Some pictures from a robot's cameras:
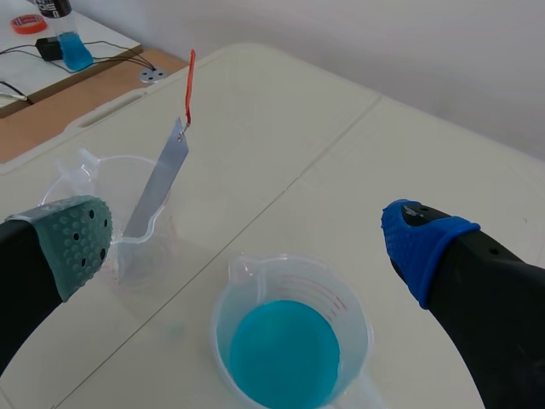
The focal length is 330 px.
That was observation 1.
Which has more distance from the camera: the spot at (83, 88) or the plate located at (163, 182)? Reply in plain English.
Of the plate located at (163, 182) and the spot at (83, 88), the more distant from the viewpoint is the spot at (83, 88).
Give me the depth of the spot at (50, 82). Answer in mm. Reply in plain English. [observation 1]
From the lens, the spot at (50, 82) is about 826 millimeters away.
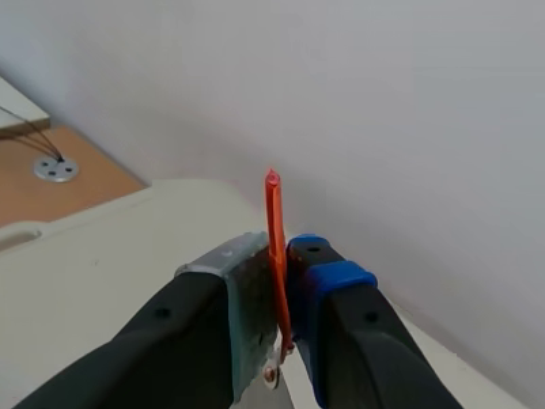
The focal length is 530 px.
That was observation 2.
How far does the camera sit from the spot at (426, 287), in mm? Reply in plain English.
The spot at (426, 287) is at a depth of 689 millimeters.
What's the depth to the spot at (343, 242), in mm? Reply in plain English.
The distance between the lens and the spot at (343, 242) is 757 millimeters.
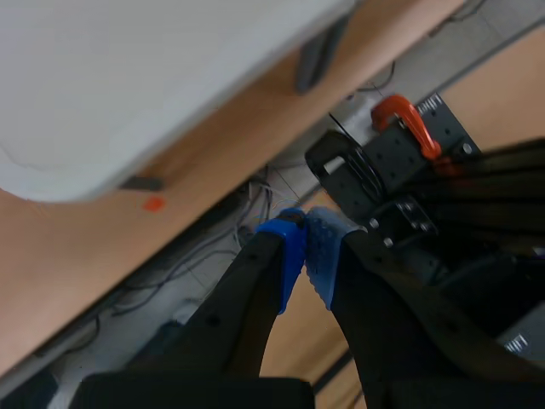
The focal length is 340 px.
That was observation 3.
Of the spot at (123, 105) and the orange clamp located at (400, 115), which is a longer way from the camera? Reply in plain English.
Depth comparison of the spot at (123, 105) and the orange clamp located at (400, 115): the farther is the orange clamp located at (400, 115).
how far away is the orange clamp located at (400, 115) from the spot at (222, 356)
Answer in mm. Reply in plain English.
The actual distance between the spot at (222, 356) and the orange clamp located at (400, 115) is close to 429 millimeters.
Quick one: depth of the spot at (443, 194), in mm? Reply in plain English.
The spot at (443, 194) lies at roughly 313 millimeters from the camera.
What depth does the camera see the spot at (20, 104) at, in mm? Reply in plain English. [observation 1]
The camera sees the spot at (20, 104) at a depth of 783 millimeters.
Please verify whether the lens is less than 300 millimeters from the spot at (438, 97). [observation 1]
No.
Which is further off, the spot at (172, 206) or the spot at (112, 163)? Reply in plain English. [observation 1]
Comparing the spot at (172, 206) with the spot at (112, 163), the object at greater depth is the spot at (172, 206).
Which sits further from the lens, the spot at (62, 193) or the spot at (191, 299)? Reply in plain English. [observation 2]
From the camera's viewpoint, the farther of the spot at (191, 299) and the spot at (62, 193) is the spot at (62, 193).
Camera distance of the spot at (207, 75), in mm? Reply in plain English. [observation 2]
The range from the camera to the spot at (207, 75) is 822 millimeters.
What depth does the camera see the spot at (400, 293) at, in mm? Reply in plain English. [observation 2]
The picture puts the spot at (400, 293) at a depth of 719 millimeters.
